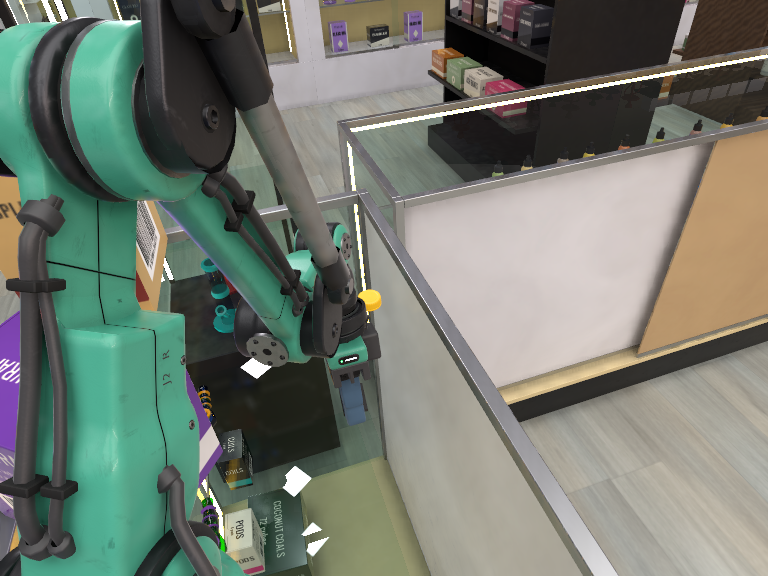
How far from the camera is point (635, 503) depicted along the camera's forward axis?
1.451 m

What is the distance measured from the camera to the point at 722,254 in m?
1.498

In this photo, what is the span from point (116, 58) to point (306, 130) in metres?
3.898

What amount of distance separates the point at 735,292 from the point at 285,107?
11.802 ft

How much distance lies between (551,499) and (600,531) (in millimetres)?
1159

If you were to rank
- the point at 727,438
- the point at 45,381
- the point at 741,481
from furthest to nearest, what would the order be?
the point at 727,438, the point at 741,481, the point at 45,381

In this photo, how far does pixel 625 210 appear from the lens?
1.312m

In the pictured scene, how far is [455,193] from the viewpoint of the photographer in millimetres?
1056

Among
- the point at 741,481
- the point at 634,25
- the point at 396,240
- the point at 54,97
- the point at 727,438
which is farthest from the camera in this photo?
the point at 634,25

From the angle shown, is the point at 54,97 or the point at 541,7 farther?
the point at 541,7

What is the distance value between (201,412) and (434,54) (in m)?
3.071

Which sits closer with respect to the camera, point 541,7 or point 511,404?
point 511,404

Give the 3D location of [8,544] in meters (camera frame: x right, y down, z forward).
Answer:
(-0.332, 0.227, 0.443)

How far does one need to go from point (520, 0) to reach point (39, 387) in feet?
9.107

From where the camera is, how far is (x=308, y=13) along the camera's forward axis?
3.867m

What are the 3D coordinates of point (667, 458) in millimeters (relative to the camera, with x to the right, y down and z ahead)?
(879, 528, 1555)

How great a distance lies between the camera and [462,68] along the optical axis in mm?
2772

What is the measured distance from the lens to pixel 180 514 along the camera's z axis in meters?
0.194

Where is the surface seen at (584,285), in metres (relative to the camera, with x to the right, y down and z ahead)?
(0.576, -0.007, 1.441)

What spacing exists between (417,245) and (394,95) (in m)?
3.567

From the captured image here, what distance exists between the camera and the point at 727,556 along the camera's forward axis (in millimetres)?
1327

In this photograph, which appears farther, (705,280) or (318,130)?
(318,130)

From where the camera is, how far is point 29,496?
0.561ft
